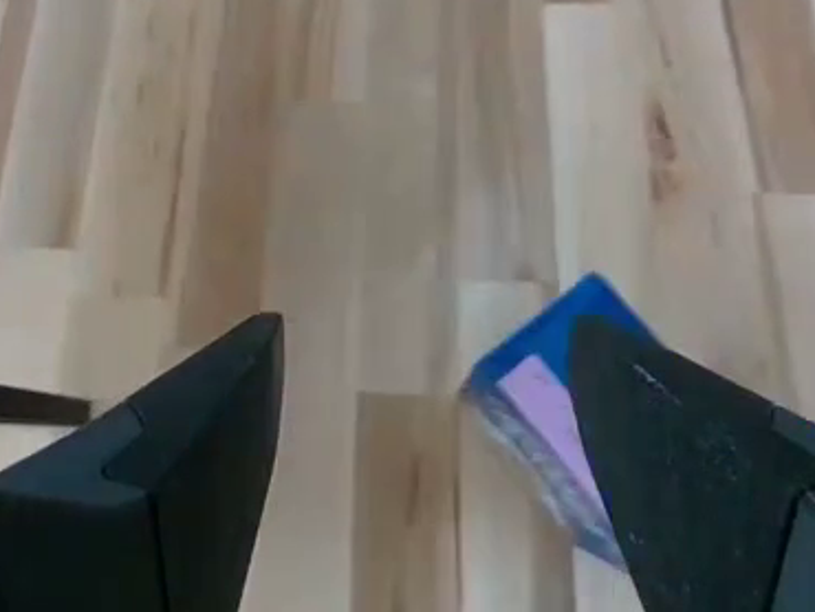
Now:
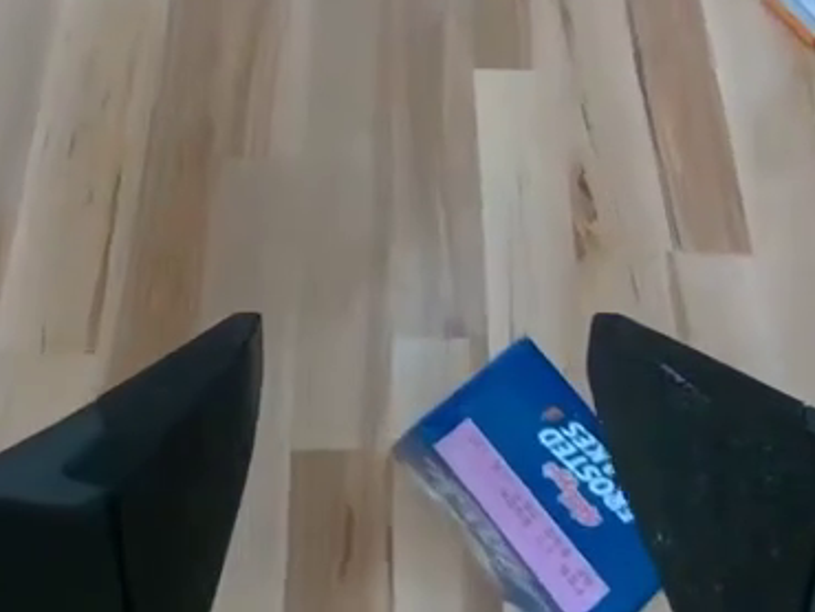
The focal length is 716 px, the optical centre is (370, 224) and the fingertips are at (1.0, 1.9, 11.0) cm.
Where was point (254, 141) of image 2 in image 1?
[317, 87]
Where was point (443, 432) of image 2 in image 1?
[508, 368]
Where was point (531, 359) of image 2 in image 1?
[601, 296]
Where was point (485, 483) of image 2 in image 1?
[552, 421]
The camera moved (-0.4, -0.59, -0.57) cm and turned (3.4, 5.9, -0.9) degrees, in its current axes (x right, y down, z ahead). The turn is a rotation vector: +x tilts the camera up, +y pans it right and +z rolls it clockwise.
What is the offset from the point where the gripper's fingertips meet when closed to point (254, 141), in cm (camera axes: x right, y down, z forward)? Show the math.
Match in image 1: (317, 87)
Lens distortion: small, but the shift is too small to rely on once the turn is undone
Depth by eye ~ 35.9 cm
Right of the camera = (x - centre x) * depth / focal length = (254 - 370) * 35.9 / 716 = -5.8 cm
Down from the camera = (y - centre y) * depth / focal length = (141 - 224) * 35.9 / 716 = -4.2 cm
From the fingertips = (right, down, depth) - fingertips = (-5.8, -4.2, 35.9) - (1.0, 1.9, 11.0) = (-6.8, -6.1, 24.9) cm
Between the fingers? no
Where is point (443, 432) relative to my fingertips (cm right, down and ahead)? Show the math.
Match in image 1: (508, 368)
Lens distortion: small, but the shift is too small to rely on once the turn is undone
Depth by eye ~ 19.2 cm
Right of the camera = (x - centre x) * depth / focal length = (443 - 370) * 19.2 / 716 = 2.0 cm
Down from the camera = (y - centre y) * depth / focal length = (432 - 224) * 19.2 / 716 = 5.6 cm
From the fingertips = (right, down, depth) - fingertips = (2.0, 5.6, 19.2) - (1.0, 1.9, 11.0) = (1.0, 3.7, 8.2) cm
Between the fingers? no
